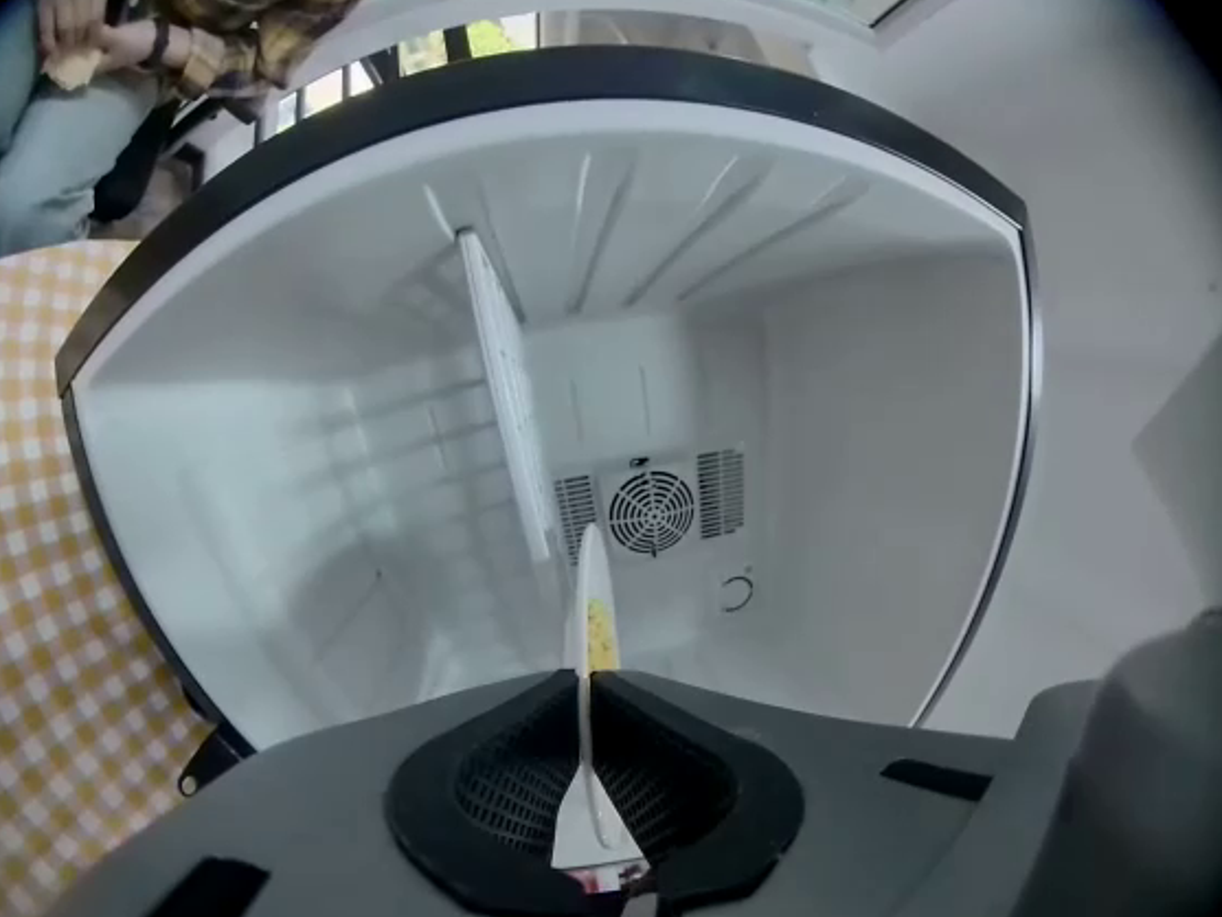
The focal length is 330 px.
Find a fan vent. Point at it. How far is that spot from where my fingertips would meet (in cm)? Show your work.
Where the fingertips would meet: at (597, 660), depth: about 11.0 cm
Fan vent: at (650, 507), depth: about 29.9 cm
Forward = object depth - fingertip depth = 29.9 - 11.0 = 18.9 cm
Right of the fingertips: about 6.1 cm
Down from the fingertips: about -5.3 cm
Straight-line distance = sqrt(forward^2 + right^2 + down^2) = sqrt(18.9^2 + 6.1^2 + (-5.3)^2) = 20.6 cm
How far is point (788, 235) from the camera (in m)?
0.104
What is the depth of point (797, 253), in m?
0.122
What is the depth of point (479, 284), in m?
0.089
